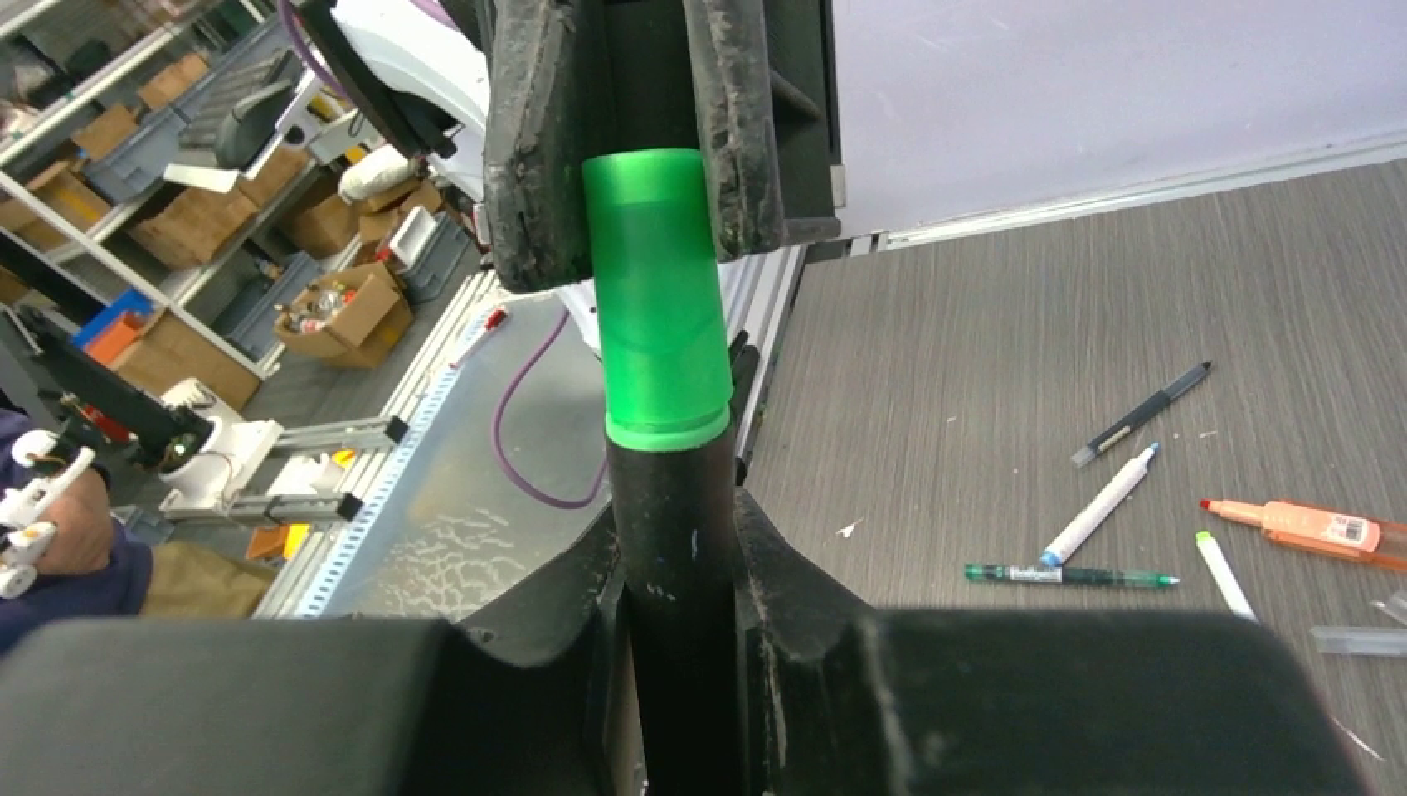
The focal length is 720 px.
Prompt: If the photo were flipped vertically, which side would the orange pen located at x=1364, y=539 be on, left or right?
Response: right

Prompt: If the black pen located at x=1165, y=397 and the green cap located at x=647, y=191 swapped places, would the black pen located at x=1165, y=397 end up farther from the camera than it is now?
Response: no

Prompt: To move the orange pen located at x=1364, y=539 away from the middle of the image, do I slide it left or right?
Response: right

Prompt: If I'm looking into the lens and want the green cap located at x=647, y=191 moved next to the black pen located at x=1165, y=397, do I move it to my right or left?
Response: left

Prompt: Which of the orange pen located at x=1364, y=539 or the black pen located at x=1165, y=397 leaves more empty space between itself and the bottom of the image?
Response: the black pen

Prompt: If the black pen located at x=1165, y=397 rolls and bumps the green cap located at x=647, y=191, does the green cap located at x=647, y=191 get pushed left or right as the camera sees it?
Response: left

